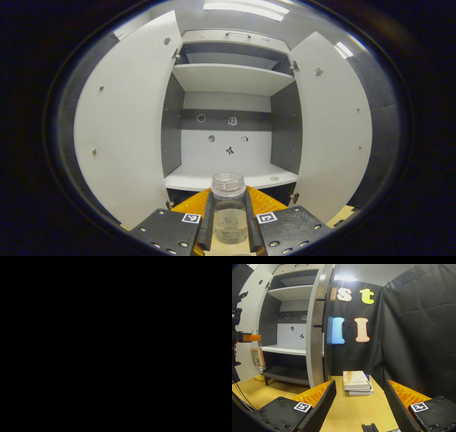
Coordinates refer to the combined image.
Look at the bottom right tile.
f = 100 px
(1) Which is the more distant of the spot at pixel (312, 350) and the spot at pixel (288, 378)?
(A) the spot at pixel (312, 350)
(B) the spot at pixel (288, 378)
Solution: B
(2) Of the spot at pixel (399, 300) and the spot at pixel (368, 352), which has the smaller depth?
(A) the spot at pixel (399, 300)
(B) the spot at pixel (368, 352)
Solution: A
(3) How far does the spot at pixel (324, 348) lie from the point of view of this shot?
(A) 425.1 cm
(B) 211.0 cm
(C) 52.0 cm
(D) 104.8 cm
Solution: C
(4) How far is the spot at pixel (312, 350) away from the spot at pixel (345, 348)?
(A) 71.9 cm
(B) 38.8 cm
(C) 133.2 cm
(D) 246.7 cm
Solution: A
(5) In this picture, how far from the camera is the spot at pixel (345, 348)?
(A) 103.1 cm
(B) 12.5 cm
(C) 25.3 cm
(D) 51.1 cm
Solution: A
(6) What's the distance to the spot at pixel (378, 349) from the camera position?
(A) 64.9 cm
(B) 111.3 cm
Solution: B
